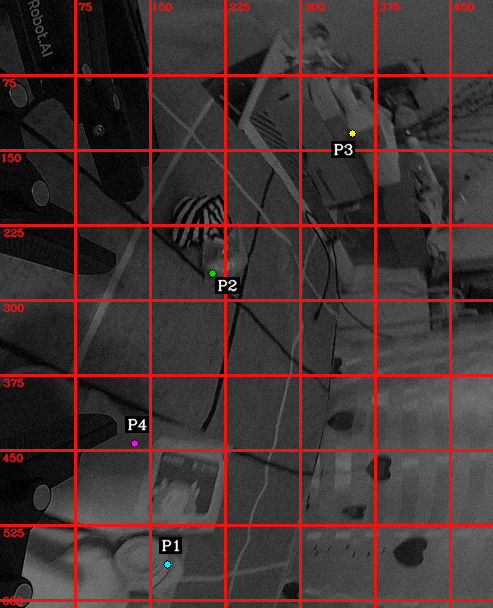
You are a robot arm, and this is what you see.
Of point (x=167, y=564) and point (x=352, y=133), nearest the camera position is point (x=167, y=564).
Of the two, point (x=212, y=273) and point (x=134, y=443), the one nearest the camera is point (x=134, y=443).
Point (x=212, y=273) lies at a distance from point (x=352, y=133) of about 42 centimeters.
